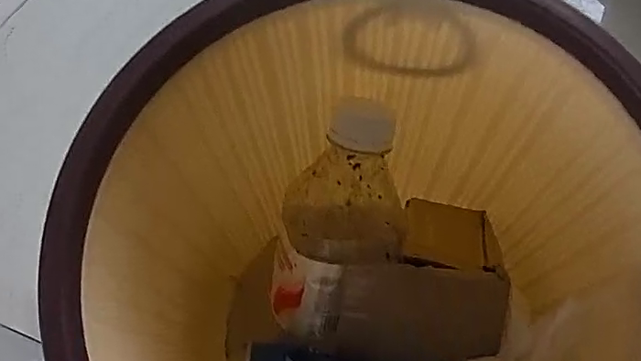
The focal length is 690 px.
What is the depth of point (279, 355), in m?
0.341
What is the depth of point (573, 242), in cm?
31.2
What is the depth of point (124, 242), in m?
0.267
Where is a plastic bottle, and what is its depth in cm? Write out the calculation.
Pixel: (341, 206)
Edges: (326, 334), (360, 98)
Size in the image = √((360 - 326)² + (334 - 98)²) = 238 px
True size ≈ 12.2 cm
Distance from the camera = focal length × true size / size in the image = 690 × 12.2 / 238 = 35.4 cm
